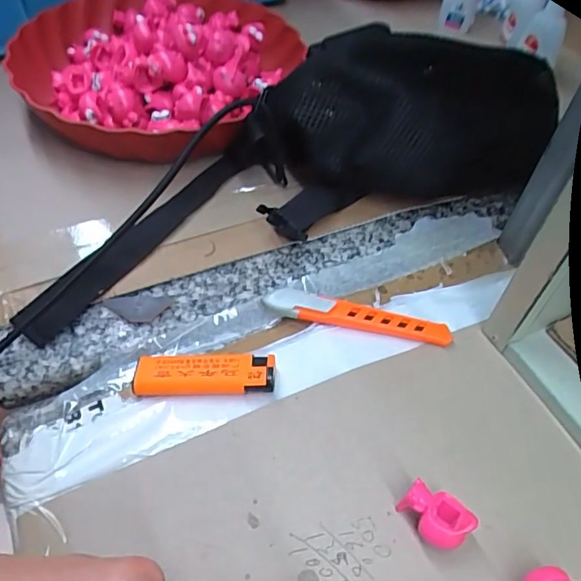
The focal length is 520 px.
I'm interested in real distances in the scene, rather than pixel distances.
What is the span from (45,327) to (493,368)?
0.916 ft

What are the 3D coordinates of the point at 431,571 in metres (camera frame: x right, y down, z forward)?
(0.068, 0.135, 0.251)

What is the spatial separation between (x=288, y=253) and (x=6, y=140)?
26.2cm

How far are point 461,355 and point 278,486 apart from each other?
5.60 inches

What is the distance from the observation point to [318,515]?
0.266 m

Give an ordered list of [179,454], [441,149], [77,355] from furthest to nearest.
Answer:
[441,149] > [77,355] > [179,454]

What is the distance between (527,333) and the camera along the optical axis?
33.0cm

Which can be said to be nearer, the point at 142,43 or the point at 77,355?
the point at 77,355

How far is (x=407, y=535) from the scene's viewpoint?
10.27 inches

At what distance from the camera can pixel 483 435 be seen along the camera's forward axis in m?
0.299

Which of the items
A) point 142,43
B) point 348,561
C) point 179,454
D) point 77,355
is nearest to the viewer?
point 348,561

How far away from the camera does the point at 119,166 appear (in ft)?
1.360

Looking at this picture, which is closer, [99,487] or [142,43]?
[99,487]

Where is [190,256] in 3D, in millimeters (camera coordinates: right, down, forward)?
(-71, -24, 369)

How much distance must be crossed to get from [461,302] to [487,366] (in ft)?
0.165

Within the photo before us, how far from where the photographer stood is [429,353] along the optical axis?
13.00 inches

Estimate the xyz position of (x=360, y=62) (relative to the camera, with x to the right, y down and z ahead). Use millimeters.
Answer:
(48, -156, 357)

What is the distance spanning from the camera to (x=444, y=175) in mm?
393

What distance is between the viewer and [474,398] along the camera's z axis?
0.313 metres

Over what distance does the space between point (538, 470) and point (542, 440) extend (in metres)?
0.020

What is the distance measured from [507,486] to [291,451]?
117mm

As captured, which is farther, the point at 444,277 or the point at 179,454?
the point at 444,277

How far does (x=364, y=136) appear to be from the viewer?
1.203 ft
